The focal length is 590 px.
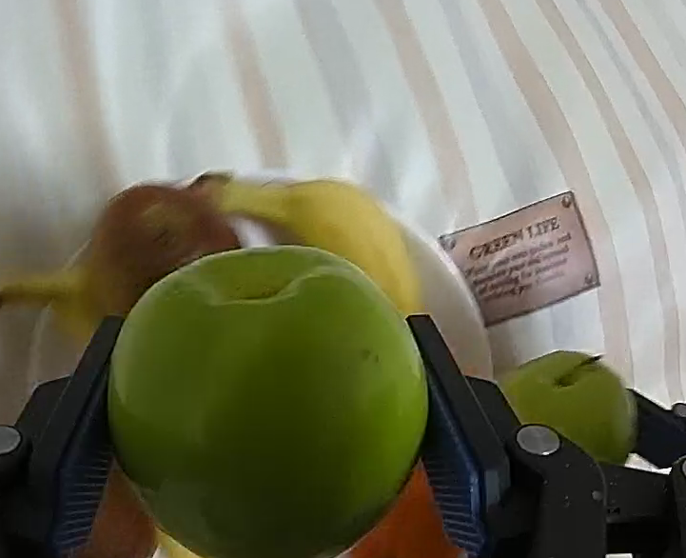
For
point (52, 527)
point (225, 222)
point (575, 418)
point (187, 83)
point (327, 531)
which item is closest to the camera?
point (52, 527)

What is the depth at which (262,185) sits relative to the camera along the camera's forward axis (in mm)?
228

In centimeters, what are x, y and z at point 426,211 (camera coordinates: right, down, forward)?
(3.8, -2.9, 26.1)

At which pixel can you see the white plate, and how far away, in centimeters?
(460, 318), 25.3 centimeters

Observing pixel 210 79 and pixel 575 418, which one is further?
pixel 210 79

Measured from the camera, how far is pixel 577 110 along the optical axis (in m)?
0.275

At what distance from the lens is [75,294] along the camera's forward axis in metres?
0.212

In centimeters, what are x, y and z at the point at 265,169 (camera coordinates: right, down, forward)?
(-3.4, -4.8, 25.2)

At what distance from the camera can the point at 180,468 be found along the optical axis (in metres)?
0.081

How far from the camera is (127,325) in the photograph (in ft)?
0.294

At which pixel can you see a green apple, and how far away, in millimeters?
[266,408], 80 millimeters

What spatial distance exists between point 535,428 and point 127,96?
21.8cm

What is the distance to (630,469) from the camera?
8.1 cm

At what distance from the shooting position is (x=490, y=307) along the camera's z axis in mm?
266

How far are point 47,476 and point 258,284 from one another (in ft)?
0.141

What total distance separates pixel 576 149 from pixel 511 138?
0.116ft

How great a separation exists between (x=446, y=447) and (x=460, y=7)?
0.250m

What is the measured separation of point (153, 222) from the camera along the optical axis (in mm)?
184

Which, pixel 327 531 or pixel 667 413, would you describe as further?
pixel 667 413
